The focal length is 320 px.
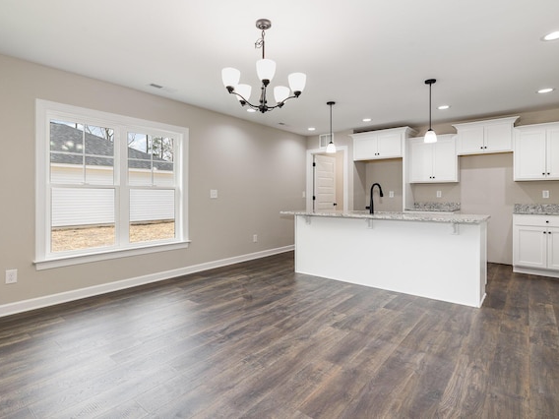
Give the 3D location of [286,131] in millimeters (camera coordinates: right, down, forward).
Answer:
(155, -1635, 6594)

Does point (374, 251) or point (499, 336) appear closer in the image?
point (499, 336)

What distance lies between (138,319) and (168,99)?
299 cm

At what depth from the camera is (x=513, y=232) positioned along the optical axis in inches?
189

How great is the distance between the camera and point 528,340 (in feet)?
8.43

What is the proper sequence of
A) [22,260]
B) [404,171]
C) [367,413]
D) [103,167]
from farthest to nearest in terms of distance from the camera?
[404,171] → [103,167] → [22,260] → [367,413]

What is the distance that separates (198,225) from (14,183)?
230 centimetres

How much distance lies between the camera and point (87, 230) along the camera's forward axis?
3.75m

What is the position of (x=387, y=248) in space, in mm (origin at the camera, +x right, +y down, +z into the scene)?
(1342, 484, 3934)

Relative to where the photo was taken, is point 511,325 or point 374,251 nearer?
point 511,325

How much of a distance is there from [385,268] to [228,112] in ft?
11.1

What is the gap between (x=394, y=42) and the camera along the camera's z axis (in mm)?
2812

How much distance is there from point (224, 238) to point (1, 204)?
2.93 m

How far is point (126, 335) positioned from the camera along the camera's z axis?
2.66 metres

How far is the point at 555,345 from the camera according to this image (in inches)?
97.9

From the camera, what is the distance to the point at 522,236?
469cm

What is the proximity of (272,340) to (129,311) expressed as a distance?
1602 millimetres

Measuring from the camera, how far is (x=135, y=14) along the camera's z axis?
2.39 meters

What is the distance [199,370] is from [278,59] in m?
2.83

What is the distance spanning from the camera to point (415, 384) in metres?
1.99

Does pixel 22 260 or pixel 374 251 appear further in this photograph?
pixel 374 251

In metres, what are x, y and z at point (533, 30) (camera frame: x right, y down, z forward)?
(2.09, -1.47, 2.60)

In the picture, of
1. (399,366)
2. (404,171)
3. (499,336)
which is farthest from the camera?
(404,171)
